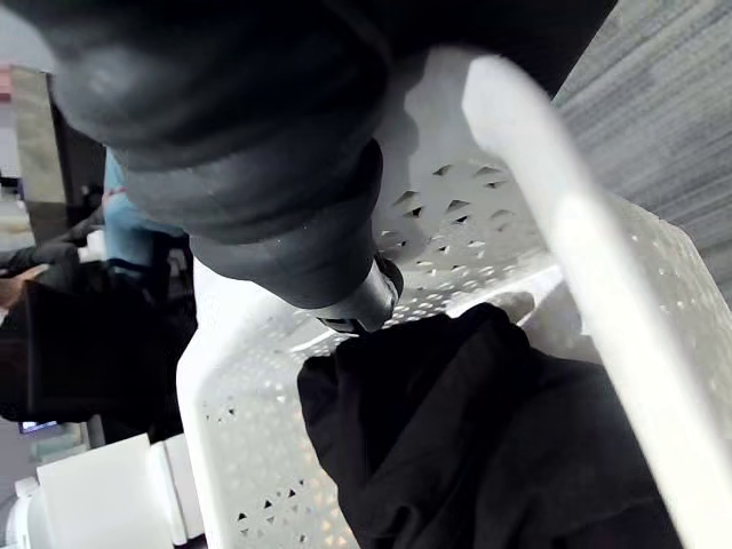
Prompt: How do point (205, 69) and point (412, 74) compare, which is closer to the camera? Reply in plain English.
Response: Of point (205, 69) and point (412, 74), nearest the camera position is point (205, 69).

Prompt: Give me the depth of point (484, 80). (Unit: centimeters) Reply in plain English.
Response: Relative to the camera, point (484, 80) sits at a depth of 6.6 cm.

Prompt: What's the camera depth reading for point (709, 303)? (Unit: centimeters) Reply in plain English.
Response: The depth of point (709, 303) is 12.0 cm.

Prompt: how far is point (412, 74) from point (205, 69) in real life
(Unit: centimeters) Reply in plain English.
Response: The straight-line distance between point (205, 69) and point (412, 74) is 4.2 cm.

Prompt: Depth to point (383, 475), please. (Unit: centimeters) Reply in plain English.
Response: The picture puts point (383, 475) at a depth of 14.2 cm.

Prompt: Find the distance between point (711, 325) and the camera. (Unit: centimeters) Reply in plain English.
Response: The z-distance from the camera to point (711, 325) is 10.7 cm.

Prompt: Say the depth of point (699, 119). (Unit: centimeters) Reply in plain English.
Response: From the lens, point (699, 119) is about 46.7 cm away.

